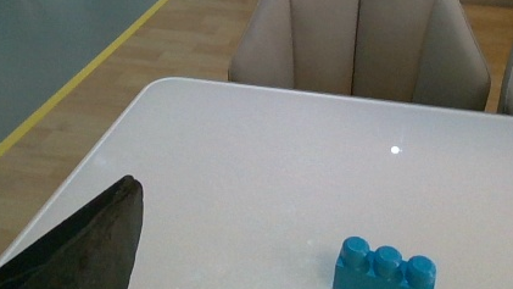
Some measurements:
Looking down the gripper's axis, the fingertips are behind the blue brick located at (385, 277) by 22.7 centimetres.
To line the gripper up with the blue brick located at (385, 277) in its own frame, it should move 7.5 centimetres to the right and 30.2 centimetres down.
